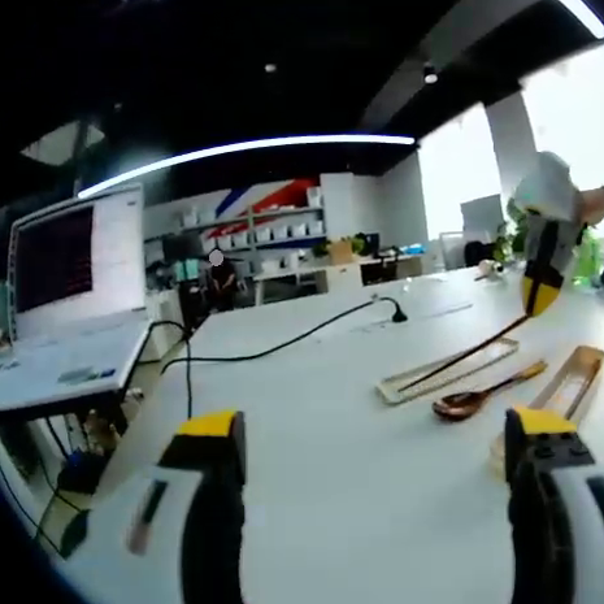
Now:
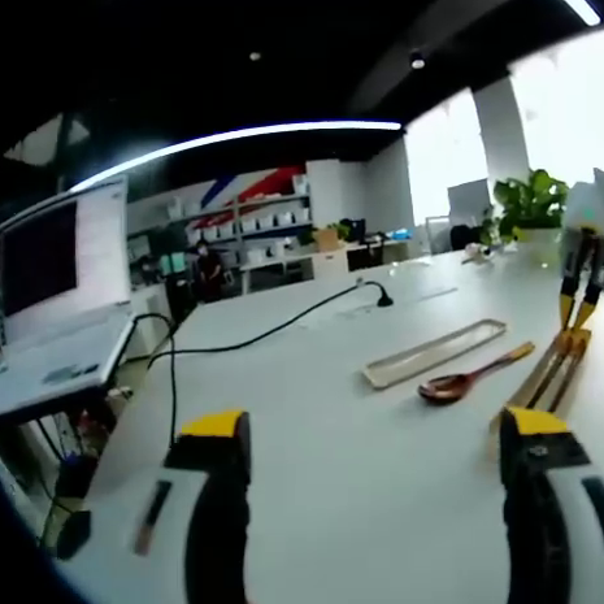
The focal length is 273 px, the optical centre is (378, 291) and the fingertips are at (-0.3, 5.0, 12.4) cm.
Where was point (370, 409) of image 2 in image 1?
[384, 424]
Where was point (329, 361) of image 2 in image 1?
[343, 375]
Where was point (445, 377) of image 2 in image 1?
[458, 394]
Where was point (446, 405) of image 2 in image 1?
[459, 422]
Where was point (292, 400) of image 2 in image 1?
[306, 412]
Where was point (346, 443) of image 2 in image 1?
[358, 456]
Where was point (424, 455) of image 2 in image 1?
[435, 469]
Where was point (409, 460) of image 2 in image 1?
[421, 474]
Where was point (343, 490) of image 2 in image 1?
[354, 501]
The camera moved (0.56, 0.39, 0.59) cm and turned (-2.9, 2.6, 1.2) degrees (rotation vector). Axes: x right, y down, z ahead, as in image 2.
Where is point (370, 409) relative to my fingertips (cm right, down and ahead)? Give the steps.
In image 1: (384, 424)
Lens distortion: small
With the camera's turn undone = (384, 424) rotated by (2.9, -2.6, -1.2) degrees = (374, 407)
Disparity in x = 374 − 370 = 4 px, too small to triangulate
Depth by eye ≈ 25.7 cm
Right of the camera ≈ -0.7 cm
Down from the camera ≈ 11.9 cm
From the fingertips = (right, down, depth) − fingertips = (-0.7, 11.9, 25.7) − (-0.3, 5.0, 12.4) = (-0.4, 6.9, 13.3) cm
Between the fingers? no
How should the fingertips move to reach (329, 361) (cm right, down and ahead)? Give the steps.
In image 1: (343, 375)
Lens distortion: small
With the camera's turn undone = (343, 375) rotated by (2.9, -2.6, -1.2) degrees = (333, 361)
Disparity in x = 333 − 329 = 4 px, too small to triangulate
Depth by eye ≈ 37.6 cm
Right of the camera ≈ -7.0 cm
Down from the camera ≈ 10.0 cm
From the fingertips = (right, down, depth) − fingertips = (-7.0, 10.0, 37.6) − (-0.3, 5.0, 12.4) = (-6.7, 5.0, 25.2) cm
Between the fingers? no
